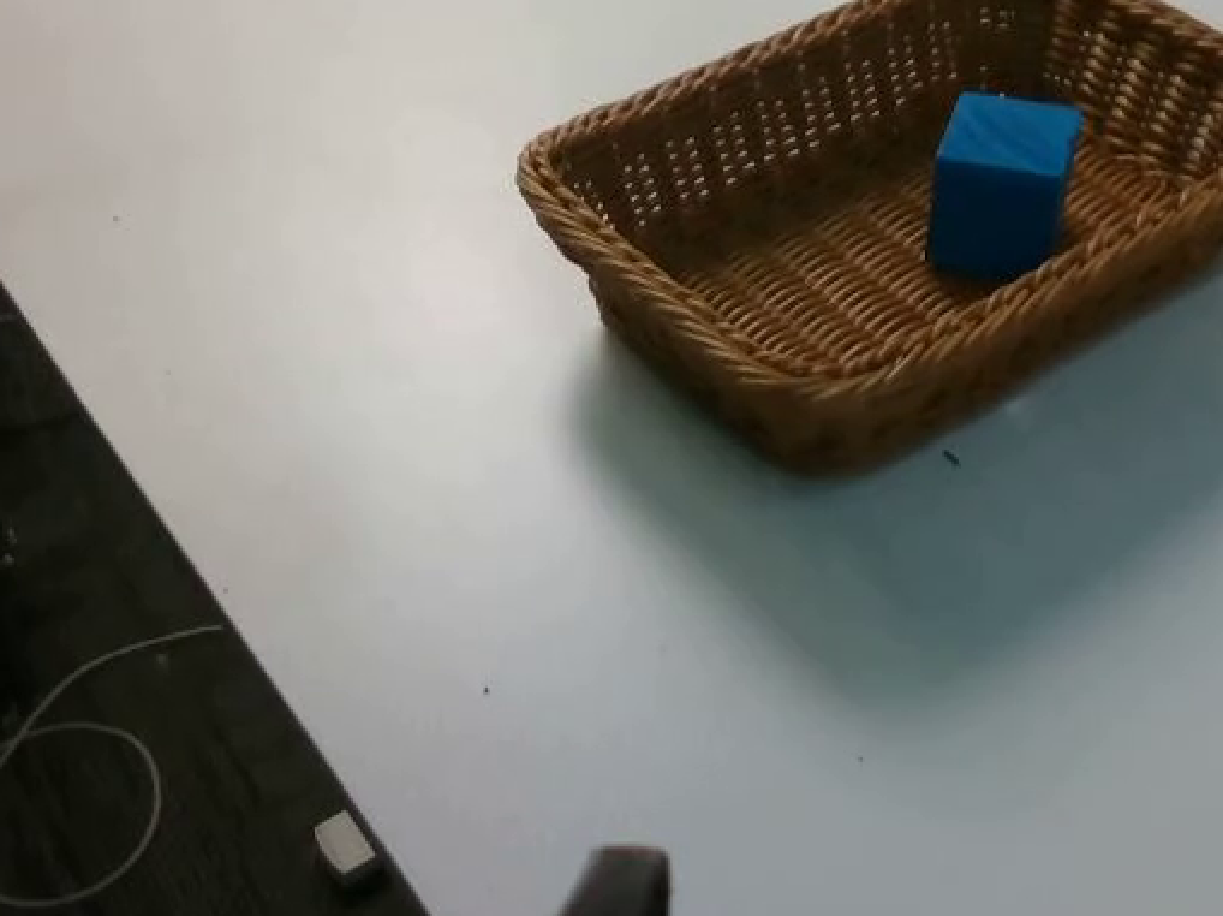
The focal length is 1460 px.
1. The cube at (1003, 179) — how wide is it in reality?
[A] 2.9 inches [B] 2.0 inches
B
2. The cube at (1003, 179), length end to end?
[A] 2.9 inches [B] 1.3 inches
A
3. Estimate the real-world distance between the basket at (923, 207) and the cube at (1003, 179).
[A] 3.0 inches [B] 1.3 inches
A
